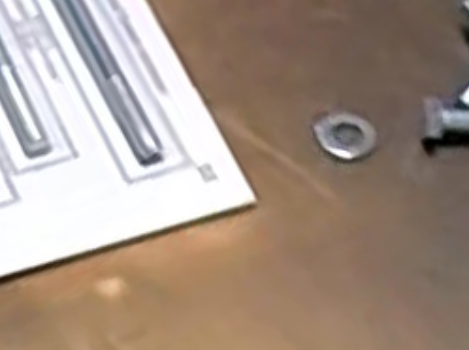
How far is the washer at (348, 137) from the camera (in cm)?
52.4
